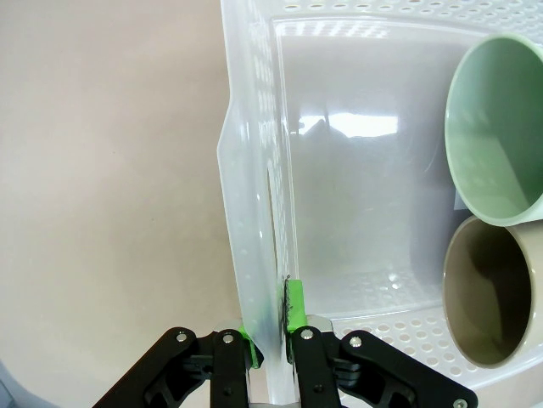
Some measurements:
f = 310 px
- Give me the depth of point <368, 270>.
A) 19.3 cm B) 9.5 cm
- A) 19.3 cm
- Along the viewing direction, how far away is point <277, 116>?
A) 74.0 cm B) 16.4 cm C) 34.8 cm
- B) 16.4 cm
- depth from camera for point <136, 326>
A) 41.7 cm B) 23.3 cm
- B) 23.3 cm
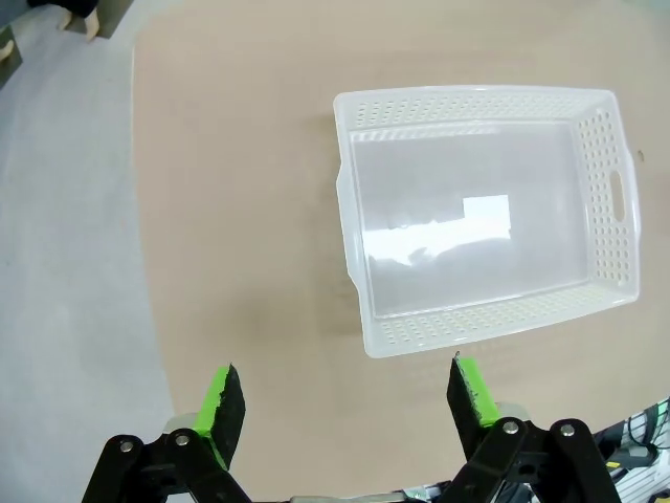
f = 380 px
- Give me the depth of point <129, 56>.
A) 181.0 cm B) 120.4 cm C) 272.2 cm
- B) 120.4 cm
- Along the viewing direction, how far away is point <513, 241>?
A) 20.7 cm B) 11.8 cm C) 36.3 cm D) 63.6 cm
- C) 36.3 cm
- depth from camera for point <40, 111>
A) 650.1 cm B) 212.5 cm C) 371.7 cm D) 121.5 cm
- D) 121.5 cm
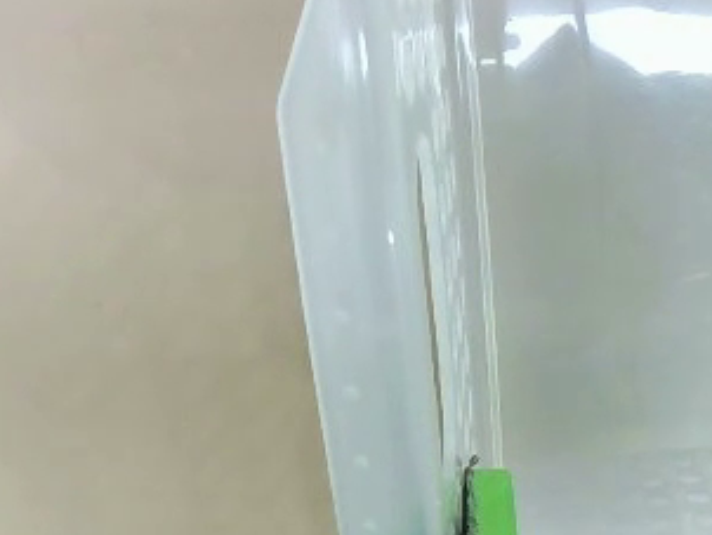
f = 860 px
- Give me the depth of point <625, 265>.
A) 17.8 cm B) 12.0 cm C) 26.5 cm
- A) 17.8 cm
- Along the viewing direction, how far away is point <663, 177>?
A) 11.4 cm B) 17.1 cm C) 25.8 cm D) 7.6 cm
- B) 17.1 cm
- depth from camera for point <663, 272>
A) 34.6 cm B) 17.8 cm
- B) 17.8 cm
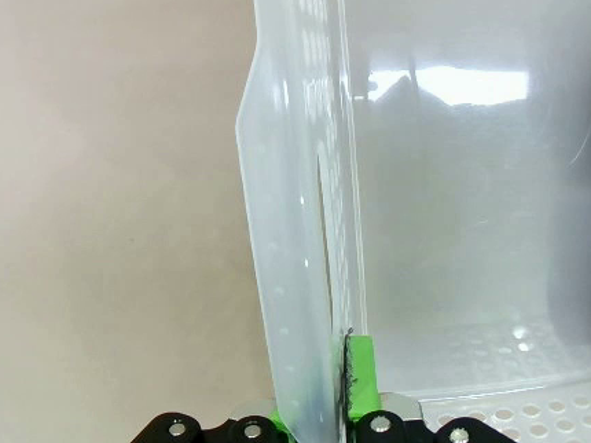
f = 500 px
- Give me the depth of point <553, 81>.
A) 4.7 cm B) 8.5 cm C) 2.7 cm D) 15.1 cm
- D) 15.1 cm
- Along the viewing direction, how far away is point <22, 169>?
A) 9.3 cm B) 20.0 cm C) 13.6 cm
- B) 20.0 cm
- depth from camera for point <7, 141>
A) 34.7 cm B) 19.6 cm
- B) 19.6 cm
